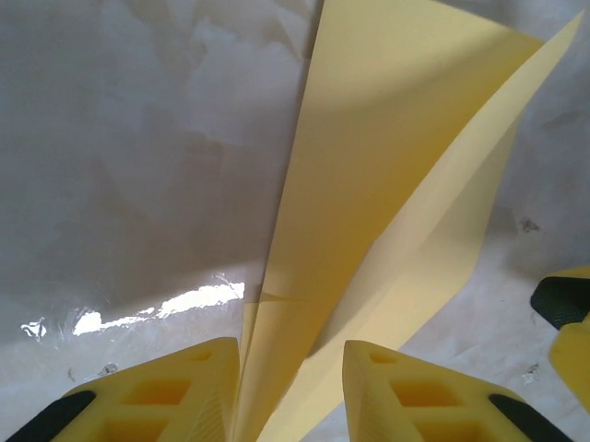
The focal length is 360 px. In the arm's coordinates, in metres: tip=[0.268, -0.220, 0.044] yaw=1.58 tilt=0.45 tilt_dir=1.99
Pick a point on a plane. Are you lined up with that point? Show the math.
Plane: at (387, 176)
Spot straight below the gripper: (253, 302)
Error right in the image ≈ 0.049 m
Error up in the image ≈ 0.040 m
Image right, in the arm's axes = (cos(yaw), sin(yaw)) = (cos(1.58), sin(1.58)) = (-0.009, 1.000)
Image up, in the arm's axes = (-sin(yaw), cos(yaw)) = (-1.000, -0.009)
Move = error right × image right + error up × image up = 0.049 × (-0.009, 1.000) + 0.040 × (-1.000, -0.009) = (-0.040, 0.049) m
New position = tip + move = (0.268, -0.220) + (-0.040, 0.049) = (0.228, -0.171) m
Distance to move = √((-0.040)² + 0.049²) = 0.063 m
Lined up (within 0.02 m)? 0.063 ≥ 0.02, so no
